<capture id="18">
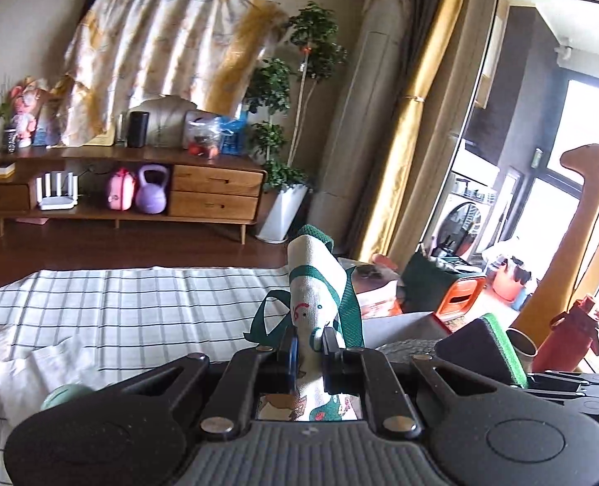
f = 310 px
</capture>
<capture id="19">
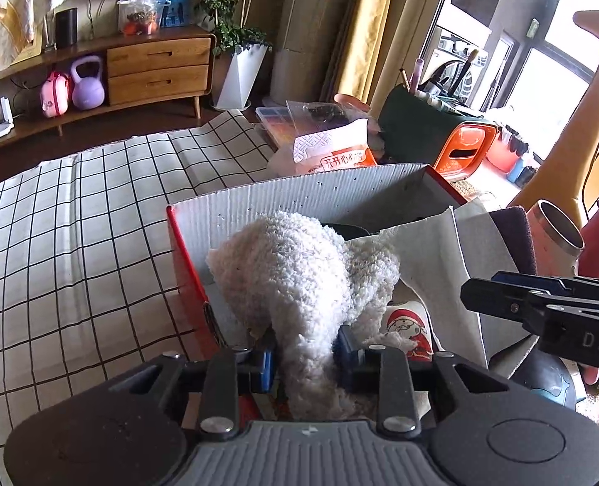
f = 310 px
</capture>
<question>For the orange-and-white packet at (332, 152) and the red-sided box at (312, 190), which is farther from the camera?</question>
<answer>the orange-and-white packet</answer>
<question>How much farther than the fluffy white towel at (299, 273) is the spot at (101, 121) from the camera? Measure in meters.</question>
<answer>approximately 1.22 m</answer>
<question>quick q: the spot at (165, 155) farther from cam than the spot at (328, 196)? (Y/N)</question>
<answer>Y</answer>
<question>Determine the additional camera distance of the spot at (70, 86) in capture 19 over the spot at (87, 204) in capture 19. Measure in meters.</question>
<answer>approximately 0.72 m</answer>
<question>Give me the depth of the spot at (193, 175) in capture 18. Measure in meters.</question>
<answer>approximately 1.58 m</answer>
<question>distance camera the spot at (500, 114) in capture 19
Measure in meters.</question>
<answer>approximately 2.17 m</answer>
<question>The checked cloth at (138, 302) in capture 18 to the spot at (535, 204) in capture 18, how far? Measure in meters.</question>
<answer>approximately 3.24 m</answer>
